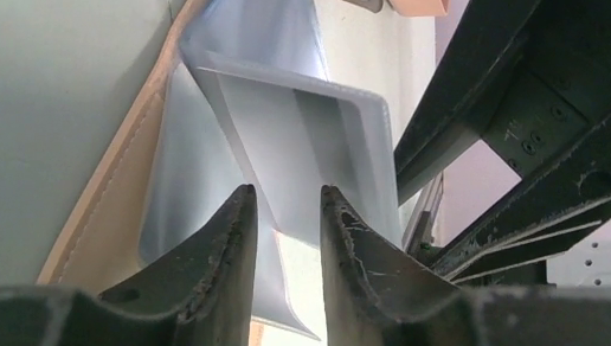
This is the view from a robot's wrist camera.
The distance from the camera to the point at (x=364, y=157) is 13.7 cm.
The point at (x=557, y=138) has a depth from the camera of 17.9 cm.
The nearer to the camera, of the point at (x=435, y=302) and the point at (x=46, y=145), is the point at (x=435, y=302).
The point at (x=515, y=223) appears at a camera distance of 15.6 cm.
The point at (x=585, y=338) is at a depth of 3.3 cm.
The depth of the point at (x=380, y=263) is 8.9 cm.
